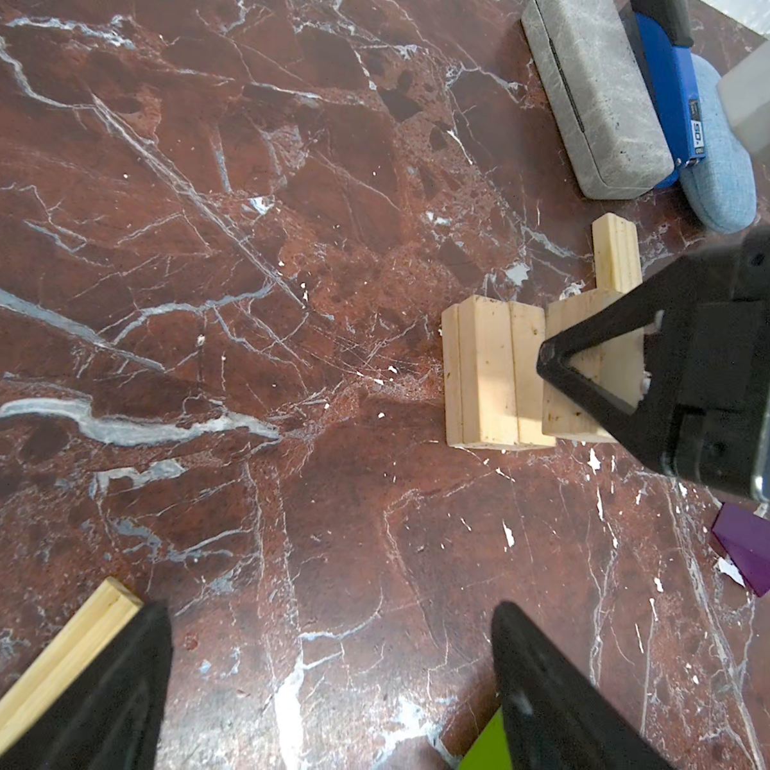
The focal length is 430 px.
In the picture, if the loose plank @ 56,673 slid a little to the right, would the sideways gap between the loose plank @ 56,673 and the tower @ 490,372 widen? no
After rotating the picture half a turn, is the loose plank @ 56,673 on the right or left of the tower @ 490,372? right
Moving straight from the camera at a steady speed, which of the tower @ 490,372 or the loose plank @ 56,673 would be reached sooner? the loose plank
